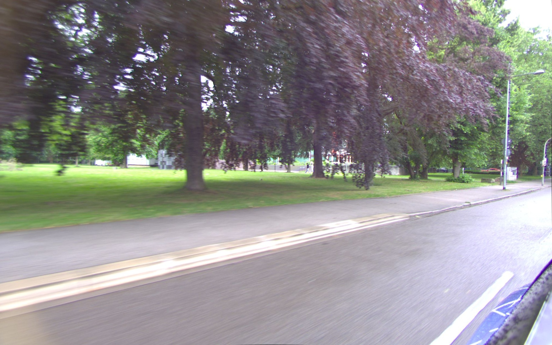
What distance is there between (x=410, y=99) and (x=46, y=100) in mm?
11457

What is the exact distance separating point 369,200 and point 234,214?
6562 millimetres

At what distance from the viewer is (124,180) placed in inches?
718

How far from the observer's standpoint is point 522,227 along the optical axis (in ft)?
25.1

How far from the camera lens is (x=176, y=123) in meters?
14.8

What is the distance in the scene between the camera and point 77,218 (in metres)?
6.42

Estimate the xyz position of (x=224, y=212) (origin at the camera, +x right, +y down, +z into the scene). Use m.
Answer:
(-1.31, 1.15, 7.85)

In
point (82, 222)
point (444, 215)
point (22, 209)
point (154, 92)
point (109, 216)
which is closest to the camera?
point (154, 92)

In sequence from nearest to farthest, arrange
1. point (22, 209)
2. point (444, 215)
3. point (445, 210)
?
point (22, 209), point (444, 215), point (445, 210)

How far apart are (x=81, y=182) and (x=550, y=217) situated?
21.7 m

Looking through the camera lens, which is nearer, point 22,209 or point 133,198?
point 22,209

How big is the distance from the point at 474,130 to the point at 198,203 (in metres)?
28.0

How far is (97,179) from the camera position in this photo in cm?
1875

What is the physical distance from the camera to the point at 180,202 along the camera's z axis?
9.22m

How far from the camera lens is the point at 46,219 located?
20.4 feet

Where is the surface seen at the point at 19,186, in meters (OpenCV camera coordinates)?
(-12.07, 0.80, 13.61)

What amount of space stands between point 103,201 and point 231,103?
5.98m

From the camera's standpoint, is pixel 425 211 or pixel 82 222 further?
pixel 425 211

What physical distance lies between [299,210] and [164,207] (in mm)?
3941

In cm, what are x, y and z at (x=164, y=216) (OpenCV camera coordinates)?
(-263, 112, 698)

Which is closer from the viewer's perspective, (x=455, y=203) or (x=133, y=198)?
(x=133, y=198)

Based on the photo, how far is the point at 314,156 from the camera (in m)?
28.8

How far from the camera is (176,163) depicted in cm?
1880
